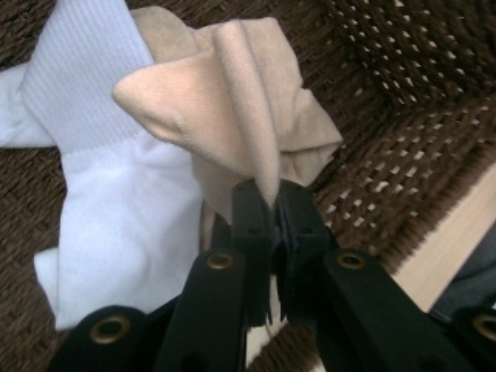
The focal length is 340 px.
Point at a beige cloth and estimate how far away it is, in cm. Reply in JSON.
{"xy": [220, 103], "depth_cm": 11.1}
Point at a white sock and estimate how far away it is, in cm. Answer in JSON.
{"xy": [130, 219], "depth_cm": 19.3}
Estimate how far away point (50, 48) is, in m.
0.166
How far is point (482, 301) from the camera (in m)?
0.402
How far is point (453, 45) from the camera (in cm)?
19.1
